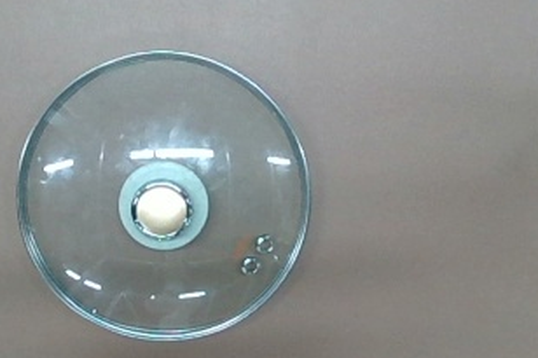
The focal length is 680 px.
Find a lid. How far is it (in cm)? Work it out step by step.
Location: (165, 192)
Endpoints: (61, 93), (266, 298)
Size in the image = sqrt((266 - 61)^2 + (298 - 93)^2) = 290 px
Physical size: about 23.8 cm
Depth = focal length * physical size / size in the image = 680 * 23.8 / 290 = 55.8 cm
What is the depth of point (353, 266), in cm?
57.6
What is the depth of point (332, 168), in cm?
56.3
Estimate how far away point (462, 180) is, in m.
0.568
